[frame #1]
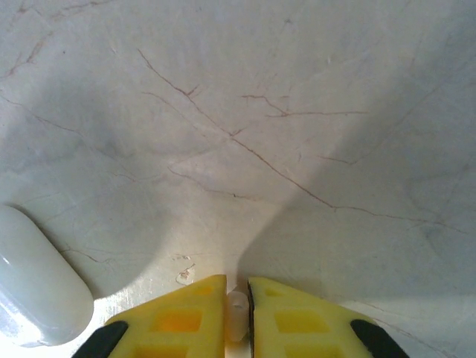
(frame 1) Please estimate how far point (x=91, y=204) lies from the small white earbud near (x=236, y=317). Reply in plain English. Straight-line distance, point (x=91, y=204) to the small white earbud near (x=236, y=317): 5.9 cm.
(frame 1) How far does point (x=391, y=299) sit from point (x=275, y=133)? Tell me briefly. Between point (x=275, y=133) and point (x=391, y=299), the distance is 5.6 cm.
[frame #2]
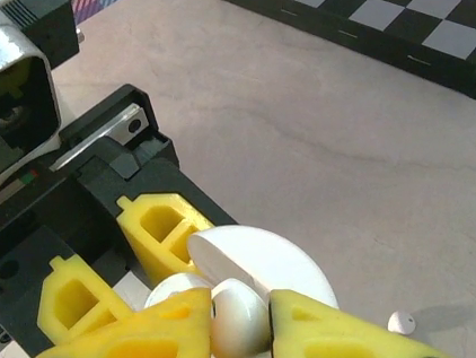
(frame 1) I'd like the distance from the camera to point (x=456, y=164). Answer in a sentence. From the look of it, point (x=456, y=164) is 6.1 cm from the camera.
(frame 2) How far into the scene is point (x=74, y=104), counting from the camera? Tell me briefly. The distance from the camera to point (x=74, y=104) is 52.1 cm.
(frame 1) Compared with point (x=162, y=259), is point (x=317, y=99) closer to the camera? yes
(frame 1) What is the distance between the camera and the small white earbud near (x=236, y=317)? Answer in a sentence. Looking through the camera, the small white earbud near (x=236, y=317) is about 8.4 cm away.
